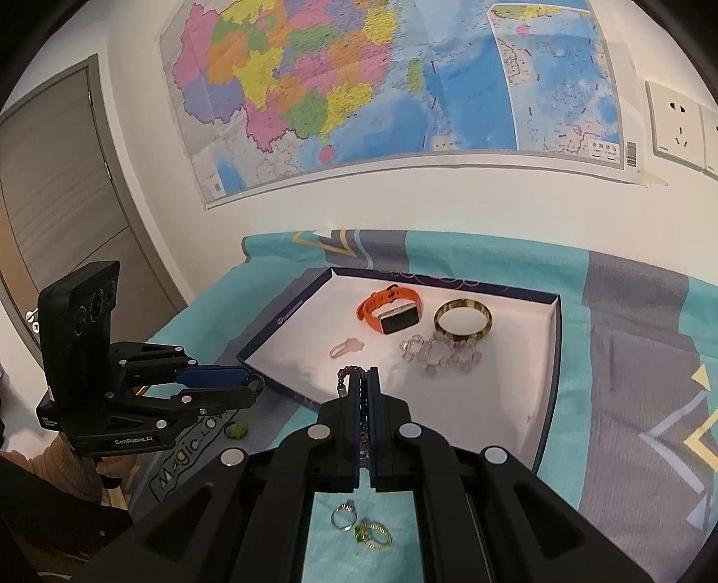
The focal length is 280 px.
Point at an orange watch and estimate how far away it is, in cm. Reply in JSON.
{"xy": [395, 320], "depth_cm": 28.3}
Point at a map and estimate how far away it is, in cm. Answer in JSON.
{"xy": [280, 89], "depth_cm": 32.8}
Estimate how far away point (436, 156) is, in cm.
29.7
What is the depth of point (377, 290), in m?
0.35
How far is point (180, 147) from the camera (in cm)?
56.9
